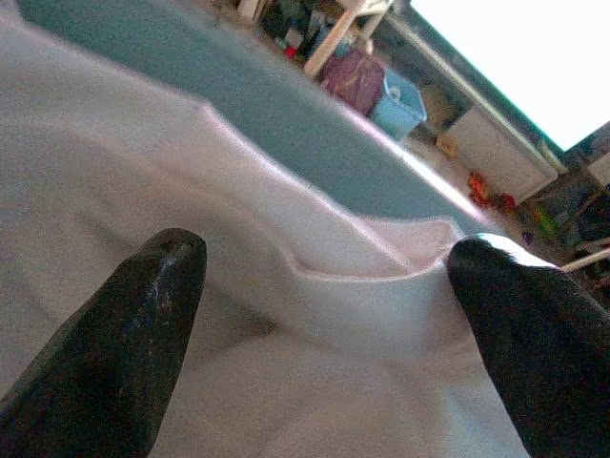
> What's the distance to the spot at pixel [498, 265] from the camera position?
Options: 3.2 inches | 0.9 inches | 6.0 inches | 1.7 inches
3.2 inches
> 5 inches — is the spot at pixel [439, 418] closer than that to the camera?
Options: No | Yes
Yes
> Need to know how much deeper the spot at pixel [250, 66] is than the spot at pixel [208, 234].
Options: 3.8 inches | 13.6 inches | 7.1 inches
3.8 inches
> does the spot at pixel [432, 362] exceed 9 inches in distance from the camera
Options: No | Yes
No
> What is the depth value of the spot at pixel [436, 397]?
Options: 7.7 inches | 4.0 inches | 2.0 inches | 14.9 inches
4.0 inches
